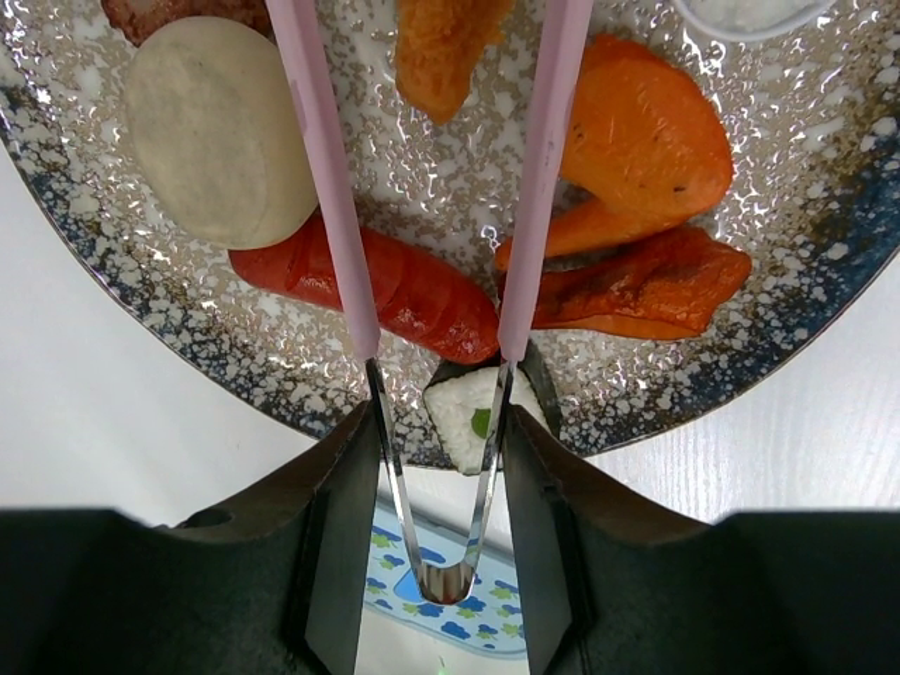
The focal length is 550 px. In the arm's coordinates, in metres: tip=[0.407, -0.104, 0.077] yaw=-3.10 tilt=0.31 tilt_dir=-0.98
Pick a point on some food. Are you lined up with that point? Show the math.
Food: at (408, 288)
Going straight down, the gripper lands at: (463, 345)
Gap right in the image: about -0.018 m
Gap up in the image: about 0.019 m
Image right, in the arm's axes = (cos(yaw), sin(yaw)) = (cos(-3.10), sin(-3.10)) = (-0.999, -0.042)
Image up, in the arm's axes = (-sin(yaw), cos(yaw)) = (0.042, -0.999)
Move = gap right * image right + gap up * image up = -0.018 * (-0.999, -0.042) + 0.019 * (0.042, -0.999) = (0.019, -0.018) m
Goal = tip + move = (0.407, -0.104) + (0.019, -0.018) = (0.426, -0.122) m
Length of the move = sqrt(0.019^2 + (-0.018)^2) = 0.026 m
Lined up (within 0.02 m)? 0.026 >= 0.02, so no
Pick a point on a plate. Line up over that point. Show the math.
Plate: at (788, 281)
Going straight down, the gripper lands at: (463, 345)
Gap right in the image: about 0.095 m
Gap up in the image: about 0.024 m
Image right, in the arm's axes = (cos(yaw), sin(yaw)) = (cos(-3.10), sin(-3.10)) = (-0.999, -0.042)
Image up, in the arm's axes = (-sin(yaw), cos(yaw)) = (0.042, -0.999)
Move = gap right * image right + gap up * image up = 0.095 * (-0.999, -0.042) + 0.024 * (0.042, -0.999) = (-0.094, -0.028) m
Goal = tip + move = (0.407, -0.104) + (-0.094, -0.028) = (0.313, -0.132) m
Length of the move = sqrt((-0.094)^2 + (-0.028)^2) = 0.098 m
Lined up before moving (within 0.02 m)? 0.098 >= 0.02, so no
